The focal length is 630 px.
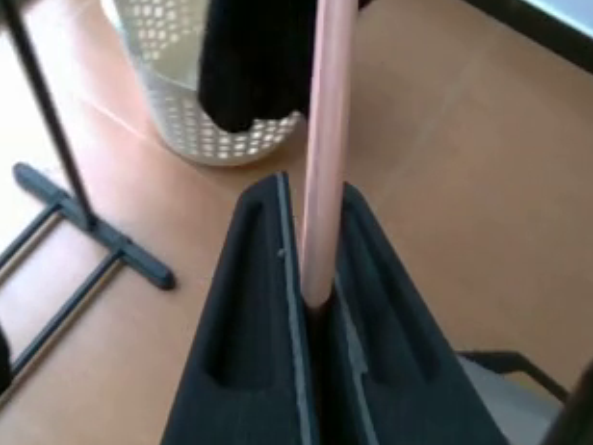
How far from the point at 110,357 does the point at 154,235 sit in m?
0.253

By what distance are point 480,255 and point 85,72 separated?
0.940m

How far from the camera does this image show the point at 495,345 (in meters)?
1.219

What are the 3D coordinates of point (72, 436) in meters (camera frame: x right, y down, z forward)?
(-0.393, 0.375, 1.062)

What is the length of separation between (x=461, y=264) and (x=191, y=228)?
54.7 centimetres

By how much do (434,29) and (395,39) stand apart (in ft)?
0.337

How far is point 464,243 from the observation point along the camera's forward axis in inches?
51.15

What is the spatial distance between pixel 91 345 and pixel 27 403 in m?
0.147

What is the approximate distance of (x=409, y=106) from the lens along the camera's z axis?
1422 millimetres

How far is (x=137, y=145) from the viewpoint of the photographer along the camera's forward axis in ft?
4.294

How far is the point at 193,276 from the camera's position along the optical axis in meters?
1.206

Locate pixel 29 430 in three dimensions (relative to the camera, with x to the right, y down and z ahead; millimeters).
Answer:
(-467, 365, 1056)

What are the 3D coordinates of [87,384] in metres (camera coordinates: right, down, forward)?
(-0.378, 0.294, 1.101)

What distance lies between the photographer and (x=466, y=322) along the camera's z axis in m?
1.230

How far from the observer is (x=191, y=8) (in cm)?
128.3

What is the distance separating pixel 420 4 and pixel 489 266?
26.76 inches

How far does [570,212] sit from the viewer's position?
1356 mm

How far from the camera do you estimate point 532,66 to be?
4.936ft
